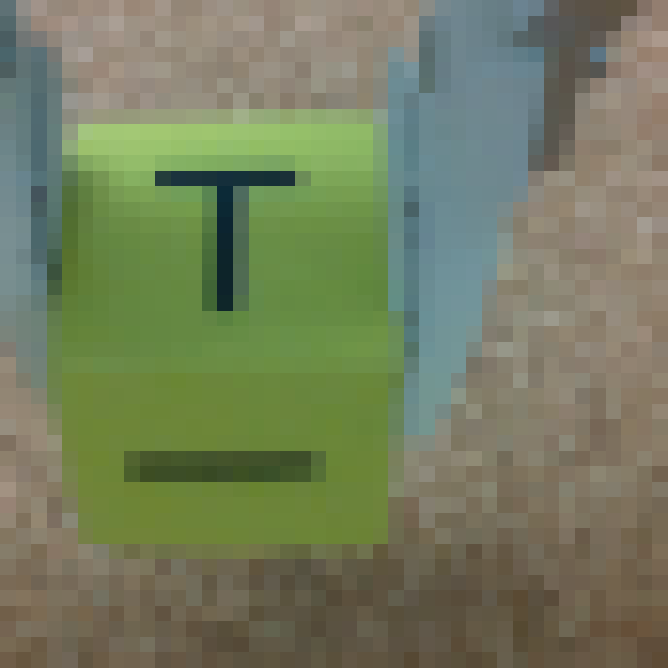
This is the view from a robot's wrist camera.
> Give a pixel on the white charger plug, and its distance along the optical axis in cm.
I can't answer that: there isn't a white charger plug in the photo.
